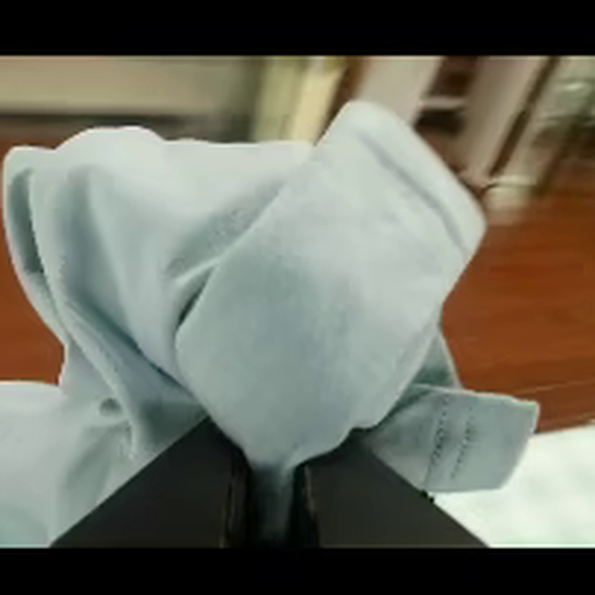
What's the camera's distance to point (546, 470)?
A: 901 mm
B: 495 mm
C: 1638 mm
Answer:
A: 901 mm
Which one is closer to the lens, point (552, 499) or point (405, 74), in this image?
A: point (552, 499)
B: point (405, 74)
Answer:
A: point (552, 499)
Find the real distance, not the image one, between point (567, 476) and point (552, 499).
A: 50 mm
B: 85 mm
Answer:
A: 50 mm
